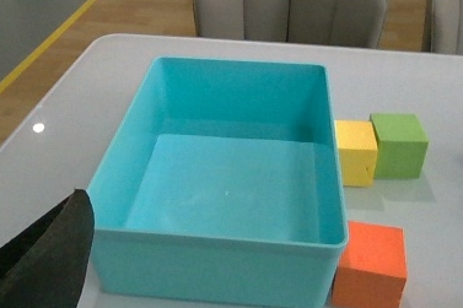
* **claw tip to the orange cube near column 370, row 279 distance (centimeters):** 36.9
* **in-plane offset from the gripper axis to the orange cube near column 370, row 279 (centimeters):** 10.6 to the right and 27.7 down
